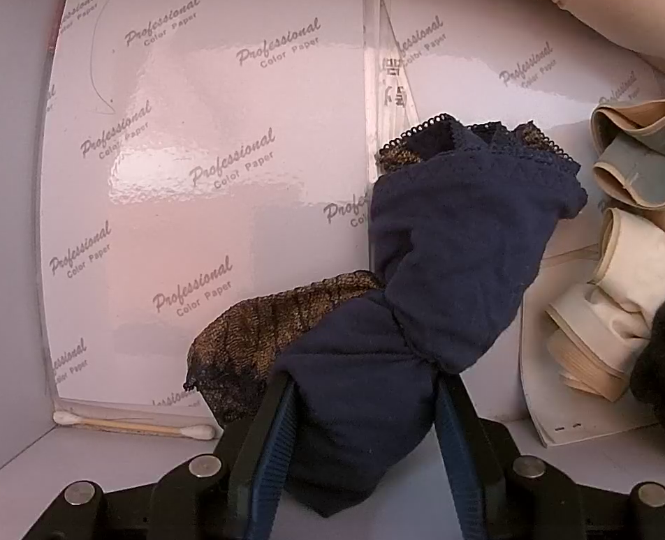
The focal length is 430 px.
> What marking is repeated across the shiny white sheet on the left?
The words "Professional Color Paper" are printed over and over in grey.
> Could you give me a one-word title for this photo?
Grasping
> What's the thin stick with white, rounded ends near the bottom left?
A cotton swab
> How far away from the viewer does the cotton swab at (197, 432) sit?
147mm.
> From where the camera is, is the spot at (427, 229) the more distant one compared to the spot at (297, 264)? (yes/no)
No.
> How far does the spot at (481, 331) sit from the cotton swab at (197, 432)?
109mm.
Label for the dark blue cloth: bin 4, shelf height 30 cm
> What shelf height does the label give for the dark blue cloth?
The label gives a shelf height of 30 cm.
